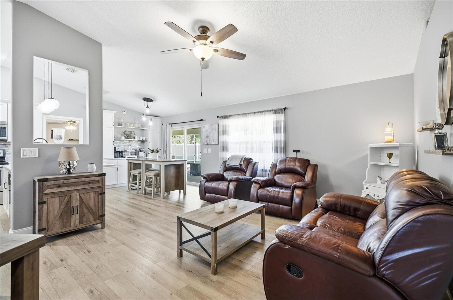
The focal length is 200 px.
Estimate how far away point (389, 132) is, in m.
3.373
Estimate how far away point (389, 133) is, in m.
3.373
